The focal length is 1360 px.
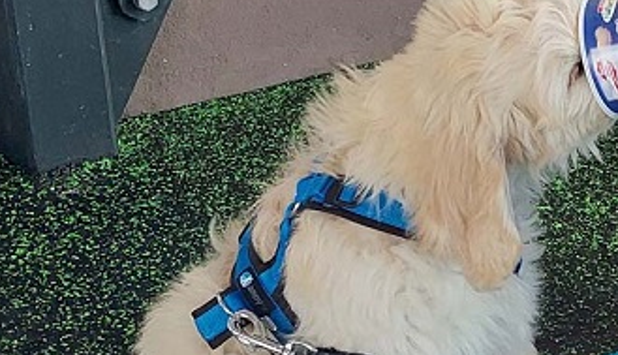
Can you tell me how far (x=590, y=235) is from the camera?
2.04 m

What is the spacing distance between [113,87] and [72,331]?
0.60m

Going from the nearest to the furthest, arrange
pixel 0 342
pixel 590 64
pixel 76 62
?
pixel 590 64 → pixel 0 342 → pixel 76 62

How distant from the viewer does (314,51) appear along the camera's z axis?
2.59 m

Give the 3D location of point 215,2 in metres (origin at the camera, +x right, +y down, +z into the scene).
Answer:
(-0.17, -0.31, 2.46)

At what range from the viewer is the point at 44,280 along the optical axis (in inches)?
78.9

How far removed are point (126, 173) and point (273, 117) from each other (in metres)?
0.32

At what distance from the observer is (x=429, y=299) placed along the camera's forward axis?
46.9 inches

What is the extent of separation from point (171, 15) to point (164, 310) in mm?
1128

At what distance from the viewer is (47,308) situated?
193 cm

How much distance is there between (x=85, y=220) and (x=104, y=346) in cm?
35

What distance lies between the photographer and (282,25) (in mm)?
2540

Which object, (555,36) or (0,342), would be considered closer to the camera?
(555,36)

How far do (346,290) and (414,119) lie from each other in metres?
0.17

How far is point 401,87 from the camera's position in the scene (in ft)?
3.85

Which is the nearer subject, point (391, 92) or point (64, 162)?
point (391, 92)

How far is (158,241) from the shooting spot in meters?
2.09

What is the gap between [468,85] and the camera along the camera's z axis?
1102 mm

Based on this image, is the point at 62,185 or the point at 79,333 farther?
the point at 62,185

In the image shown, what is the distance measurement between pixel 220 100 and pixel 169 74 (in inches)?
4.3

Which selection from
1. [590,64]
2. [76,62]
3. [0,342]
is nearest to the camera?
[590,64]

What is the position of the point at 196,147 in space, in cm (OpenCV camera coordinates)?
(-19, -5, 236)

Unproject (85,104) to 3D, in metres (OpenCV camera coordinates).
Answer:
(-0.36, -0.12, 2.26)
